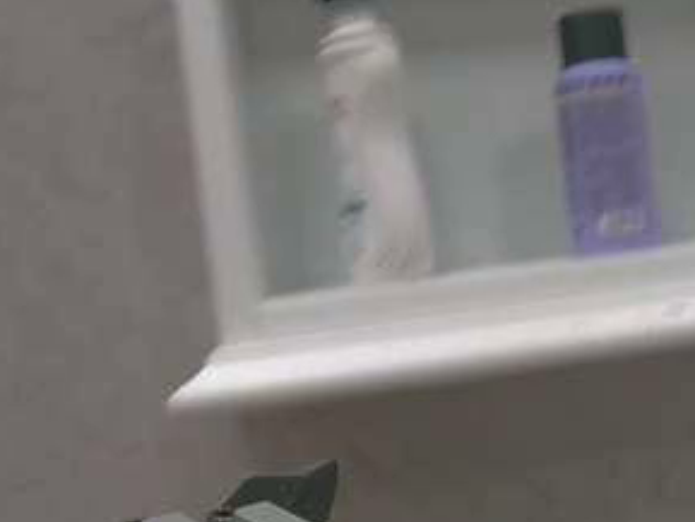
distance from camera to the white bottle at (369, 131): 0.46 meters
distance from camera to the spot at (224, 309): 0.46 meters
distance from camera to the spot at (335, 297): 0.46 meters
distance from camera to the spot at (364, 32): 0.45 meters
